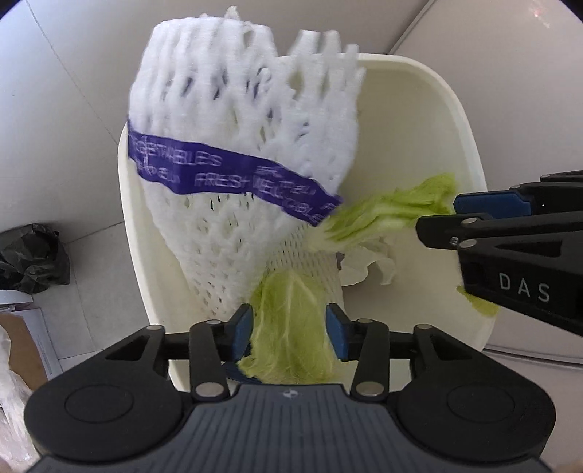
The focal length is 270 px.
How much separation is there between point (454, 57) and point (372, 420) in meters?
0.319

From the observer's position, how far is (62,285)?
46.4cm

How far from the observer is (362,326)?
0.319ft

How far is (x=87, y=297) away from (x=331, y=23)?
67.6 cm

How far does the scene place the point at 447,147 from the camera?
155 millimetres

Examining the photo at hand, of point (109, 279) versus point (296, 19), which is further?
point (109, 279)

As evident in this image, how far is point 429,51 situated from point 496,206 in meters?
0.219

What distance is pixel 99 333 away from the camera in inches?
18.88

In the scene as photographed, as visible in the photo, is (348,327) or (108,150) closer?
(348,327)

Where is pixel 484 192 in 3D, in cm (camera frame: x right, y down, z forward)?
(12.4, -3.5, 13.7)

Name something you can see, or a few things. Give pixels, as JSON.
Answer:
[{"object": "bag", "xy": [33, 262]}, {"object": "leaf", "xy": [292, 328]}]

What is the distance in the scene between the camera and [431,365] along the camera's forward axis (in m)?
0.064

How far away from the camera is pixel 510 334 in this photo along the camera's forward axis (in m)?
0.225

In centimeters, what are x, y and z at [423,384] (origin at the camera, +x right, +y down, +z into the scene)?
(3.3, 3.5, 5.5)

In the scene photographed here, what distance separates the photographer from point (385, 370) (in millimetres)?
66

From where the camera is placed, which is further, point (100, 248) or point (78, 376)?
point (100, 248)

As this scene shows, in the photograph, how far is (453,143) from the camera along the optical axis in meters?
0.148
